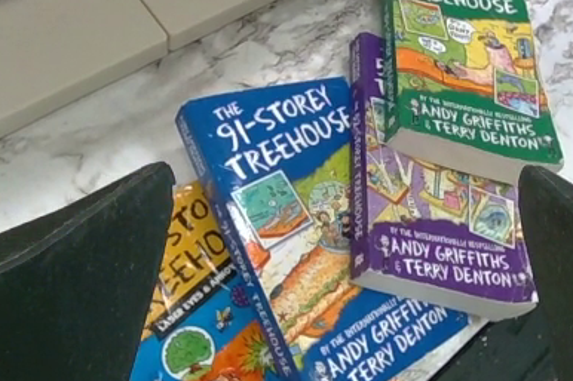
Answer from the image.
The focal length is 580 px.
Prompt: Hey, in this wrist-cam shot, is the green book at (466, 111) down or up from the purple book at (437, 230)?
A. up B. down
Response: A.

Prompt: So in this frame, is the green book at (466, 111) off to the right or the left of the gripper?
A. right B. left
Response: A.

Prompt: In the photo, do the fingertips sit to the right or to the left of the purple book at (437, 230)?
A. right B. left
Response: B.

